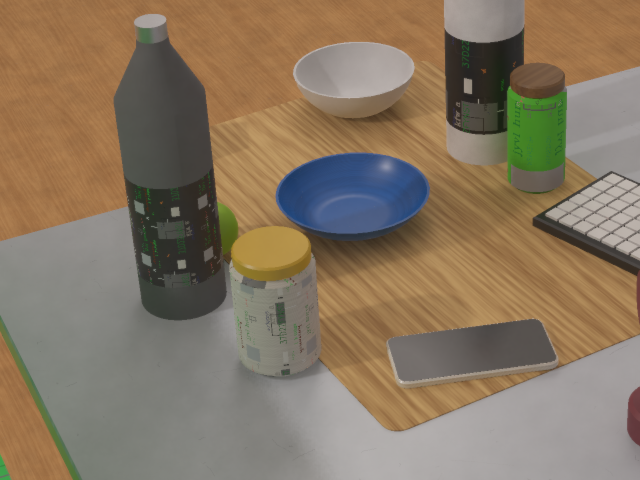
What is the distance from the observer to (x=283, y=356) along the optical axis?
1579mm

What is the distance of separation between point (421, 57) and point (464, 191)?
5.366 ft

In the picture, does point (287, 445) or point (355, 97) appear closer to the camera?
point (287, 445)

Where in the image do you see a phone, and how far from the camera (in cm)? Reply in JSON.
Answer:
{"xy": [471, 353], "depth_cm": 159.9}

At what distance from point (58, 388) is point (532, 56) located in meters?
2.024

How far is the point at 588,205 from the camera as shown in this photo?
179.1cm

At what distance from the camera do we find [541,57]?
11.263 ft

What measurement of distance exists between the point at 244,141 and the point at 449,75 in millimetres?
267

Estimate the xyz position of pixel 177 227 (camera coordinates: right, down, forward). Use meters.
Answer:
(-0.138, -0.012, 1.629)

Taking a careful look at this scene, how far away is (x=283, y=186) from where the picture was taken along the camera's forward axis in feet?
6.004

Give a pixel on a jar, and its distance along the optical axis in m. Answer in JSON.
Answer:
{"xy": [275, 301], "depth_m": 1.544}

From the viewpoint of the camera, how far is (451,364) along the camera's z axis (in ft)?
5.206

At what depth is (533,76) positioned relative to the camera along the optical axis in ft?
5.881

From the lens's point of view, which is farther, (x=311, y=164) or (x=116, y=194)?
(x=116, y=194)

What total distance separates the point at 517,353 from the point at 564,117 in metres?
0.329

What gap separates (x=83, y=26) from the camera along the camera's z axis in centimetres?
368.0

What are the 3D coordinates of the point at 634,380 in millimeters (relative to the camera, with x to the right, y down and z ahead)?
(294, 131, 1566)

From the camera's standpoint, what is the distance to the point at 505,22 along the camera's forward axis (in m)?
1.813

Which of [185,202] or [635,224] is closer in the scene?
[185,202]
